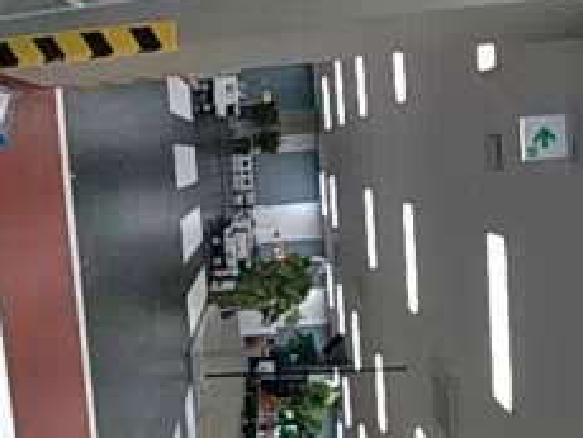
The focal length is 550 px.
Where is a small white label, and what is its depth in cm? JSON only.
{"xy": [543, 130], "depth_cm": 279.8}
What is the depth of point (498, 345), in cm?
398.0
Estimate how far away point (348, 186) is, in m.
8.60
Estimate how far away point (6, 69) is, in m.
2.35
